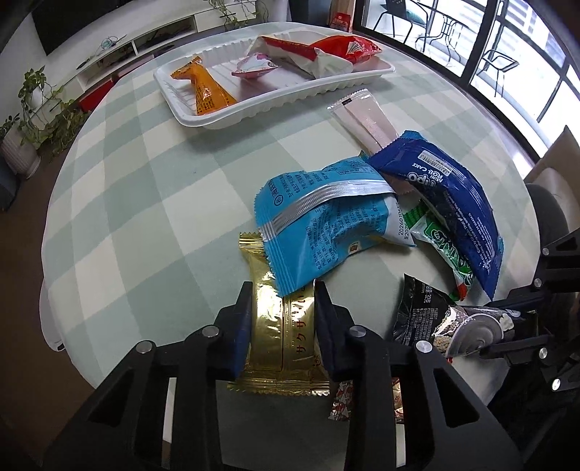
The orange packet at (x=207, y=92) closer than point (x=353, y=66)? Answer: yes
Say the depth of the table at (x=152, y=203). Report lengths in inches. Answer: 6.1 in.
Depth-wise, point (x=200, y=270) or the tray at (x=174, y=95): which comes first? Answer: Pretty sure it's point (x=200, y=270).
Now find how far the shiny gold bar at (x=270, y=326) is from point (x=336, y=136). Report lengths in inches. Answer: Estimated: 6.4 in.
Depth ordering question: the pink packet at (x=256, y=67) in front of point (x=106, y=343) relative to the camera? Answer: no
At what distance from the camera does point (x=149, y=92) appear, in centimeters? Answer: Estimated at 23.6 cm.
